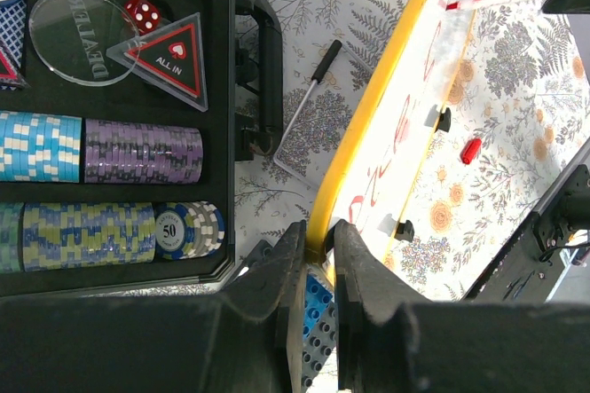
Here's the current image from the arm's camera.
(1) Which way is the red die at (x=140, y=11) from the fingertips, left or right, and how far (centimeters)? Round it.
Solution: left: 12 centimeters
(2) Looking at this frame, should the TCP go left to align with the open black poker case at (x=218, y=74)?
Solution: yes
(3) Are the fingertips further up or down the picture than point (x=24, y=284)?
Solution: up
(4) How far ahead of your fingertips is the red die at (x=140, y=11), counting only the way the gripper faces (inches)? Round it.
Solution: about 7 inches
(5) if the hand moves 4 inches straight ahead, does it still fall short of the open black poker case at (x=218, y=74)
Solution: yes
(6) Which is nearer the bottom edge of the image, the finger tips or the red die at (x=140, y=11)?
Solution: the finger tips
